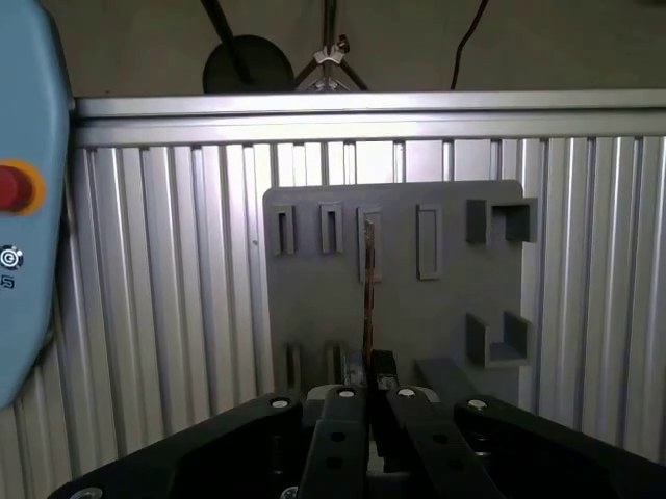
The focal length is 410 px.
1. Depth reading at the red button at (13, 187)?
25.9 centimeters.
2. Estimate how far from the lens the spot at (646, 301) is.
35.0 centimeters.
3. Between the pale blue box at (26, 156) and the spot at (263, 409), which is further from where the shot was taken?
The pale blue box at (26, 156).
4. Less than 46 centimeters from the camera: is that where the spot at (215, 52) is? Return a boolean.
False
